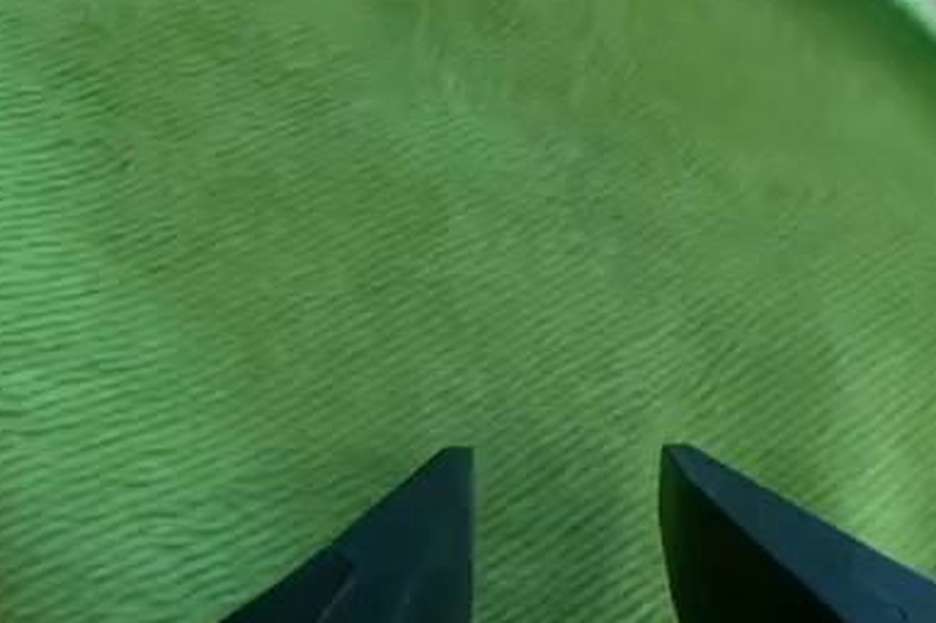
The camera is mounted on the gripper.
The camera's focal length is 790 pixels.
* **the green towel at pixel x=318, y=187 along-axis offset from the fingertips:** 0.035 m
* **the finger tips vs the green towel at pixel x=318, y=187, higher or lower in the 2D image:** lower
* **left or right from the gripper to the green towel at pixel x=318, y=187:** left
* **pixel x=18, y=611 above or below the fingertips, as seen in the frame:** below
